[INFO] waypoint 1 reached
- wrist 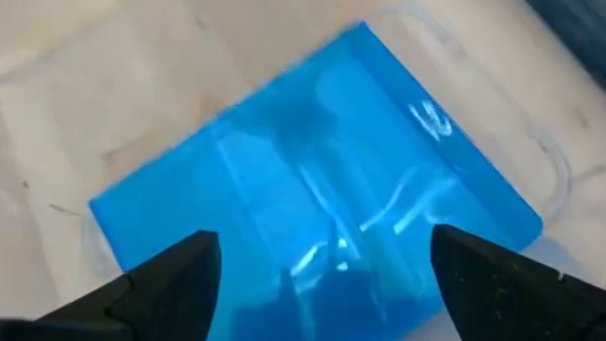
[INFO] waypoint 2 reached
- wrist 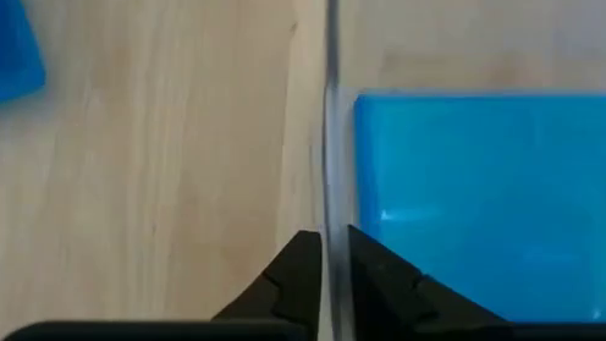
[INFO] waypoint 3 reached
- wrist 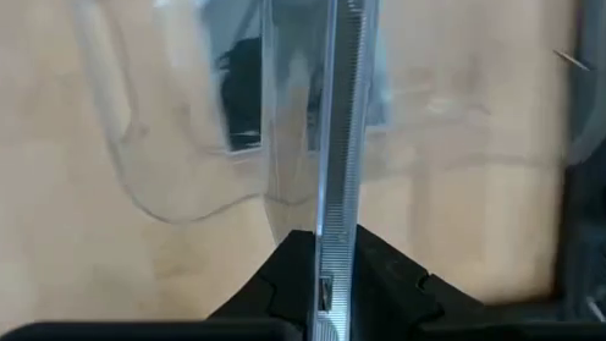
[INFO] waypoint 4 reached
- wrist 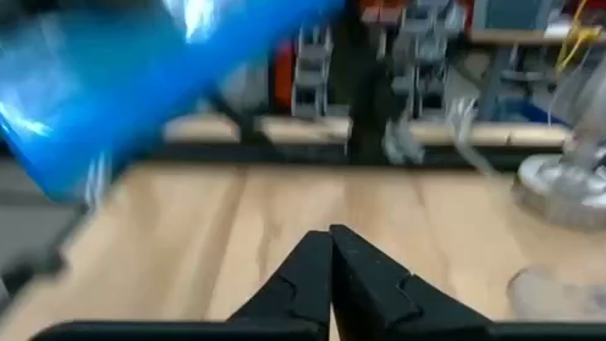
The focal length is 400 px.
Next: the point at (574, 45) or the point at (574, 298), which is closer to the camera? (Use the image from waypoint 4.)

The point at (574, 298)

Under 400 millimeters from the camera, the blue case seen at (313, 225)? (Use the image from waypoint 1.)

Yes

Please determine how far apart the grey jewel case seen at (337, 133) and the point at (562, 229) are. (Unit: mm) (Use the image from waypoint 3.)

About 335 millimeters

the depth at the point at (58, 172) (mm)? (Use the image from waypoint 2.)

About 175 millimeters

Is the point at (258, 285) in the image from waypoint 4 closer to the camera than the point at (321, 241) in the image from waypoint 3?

No

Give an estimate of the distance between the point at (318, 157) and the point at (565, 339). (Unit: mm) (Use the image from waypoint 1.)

About 149 millimeters

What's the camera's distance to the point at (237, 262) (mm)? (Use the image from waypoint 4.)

About 420 millimeters

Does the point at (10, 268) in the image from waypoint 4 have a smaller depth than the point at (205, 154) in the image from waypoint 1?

No

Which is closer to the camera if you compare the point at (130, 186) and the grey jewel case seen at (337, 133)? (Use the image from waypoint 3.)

The grey jewel case seen at (337, 133)

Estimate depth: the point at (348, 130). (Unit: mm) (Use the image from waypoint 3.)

About 83 millimeters

